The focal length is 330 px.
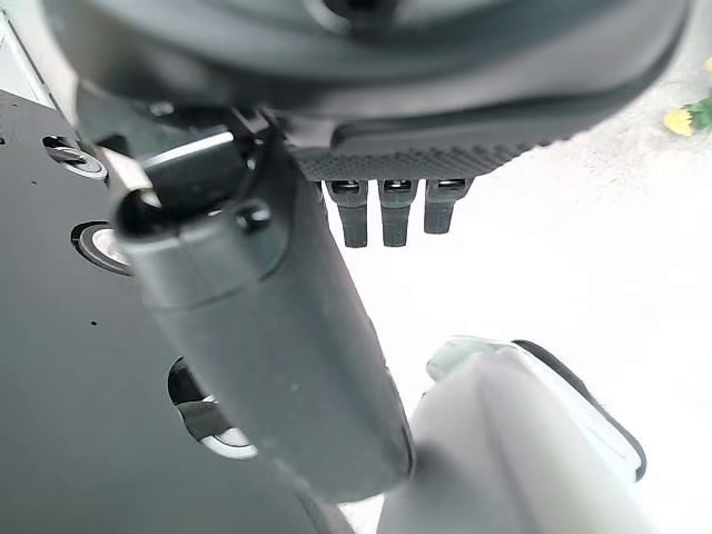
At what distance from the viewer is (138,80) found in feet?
0.149

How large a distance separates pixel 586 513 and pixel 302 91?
0.488 ft

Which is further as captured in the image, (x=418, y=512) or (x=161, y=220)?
(x=418, y=512)

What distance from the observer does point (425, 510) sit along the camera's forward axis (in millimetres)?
98

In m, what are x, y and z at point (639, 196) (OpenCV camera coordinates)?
(0.305, -0.084, 0.358)

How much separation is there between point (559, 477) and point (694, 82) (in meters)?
0.446

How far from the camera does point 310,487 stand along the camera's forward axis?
0.081m

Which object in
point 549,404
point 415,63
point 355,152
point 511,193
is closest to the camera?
point 415,63

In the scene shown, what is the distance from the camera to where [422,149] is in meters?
0.067

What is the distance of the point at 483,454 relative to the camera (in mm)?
111

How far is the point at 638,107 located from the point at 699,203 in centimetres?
12.0

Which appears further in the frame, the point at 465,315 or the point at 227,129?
the point at 465,315

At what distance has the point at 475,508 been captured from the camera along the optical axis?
9.7 centimetres

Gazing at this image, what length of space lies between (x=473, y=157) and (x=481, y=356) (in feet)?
0.446

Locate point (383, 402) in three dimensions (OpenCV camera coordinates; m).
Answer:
(0.007, 0.031, 0.082)

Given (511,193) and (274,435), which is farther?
(511,193)

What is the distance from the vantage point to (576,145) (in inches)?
15.31

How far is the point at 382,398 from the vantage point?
0.268 feet

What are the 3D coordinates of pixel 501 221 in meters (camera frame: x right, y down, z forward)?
(0.187, -0.068, 0.427)

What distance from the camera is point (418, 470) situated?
10.5 cm

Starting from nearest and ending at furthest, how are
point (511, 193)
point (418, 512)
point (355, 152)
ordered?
point (355, 152), point (418, 512), point (511, 193)

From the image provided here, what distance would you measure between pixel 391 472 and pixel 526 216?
15.83 inches

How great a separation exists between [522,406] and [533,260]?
12.25 inches
